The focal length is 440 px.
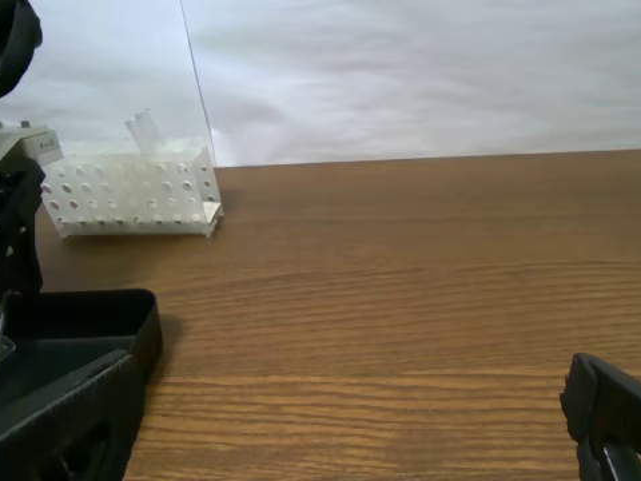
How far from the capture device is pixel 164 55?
575 millimetres

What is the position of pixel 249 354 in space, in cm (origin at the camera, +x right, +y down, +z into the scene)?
(-5.3, 8.6, 33.1)

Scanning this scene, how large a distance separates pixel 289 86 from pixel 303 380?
0.41 m

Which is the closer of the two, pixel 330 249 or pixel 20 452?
pixel 20 452

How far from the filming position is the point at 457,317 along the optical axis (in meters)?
0.34

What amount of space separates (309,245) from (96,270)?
0.21 m

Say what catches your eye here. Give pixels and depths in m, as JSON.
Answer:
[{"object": "tray", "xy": [74, 328], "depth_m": 0.365}, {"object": "rack", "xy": [134, 194], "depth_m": 0.473}]

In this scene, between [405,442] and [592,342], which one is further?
[592,342]

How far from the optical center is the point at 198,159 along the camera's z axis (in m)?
0.46

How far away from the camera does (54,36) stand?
1.879 ft

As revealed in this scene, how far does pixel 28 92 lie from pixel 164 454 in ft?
1.84

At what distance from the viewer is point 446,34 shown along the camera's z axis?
1.751ft

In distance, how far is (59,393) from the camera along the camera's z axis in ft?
0.27

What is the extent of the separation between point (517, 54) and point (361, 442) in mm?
503

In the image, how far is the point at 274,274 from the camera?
41.4 cm

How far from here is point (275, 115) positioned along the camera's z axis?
60.6cm

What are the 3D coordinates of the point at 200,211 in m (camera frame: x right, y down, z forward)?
(-0.126, -0.030, 0.476)

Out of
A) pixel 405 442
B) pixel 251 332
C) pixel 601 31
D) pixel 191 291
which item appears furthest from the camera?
pixel 601 31
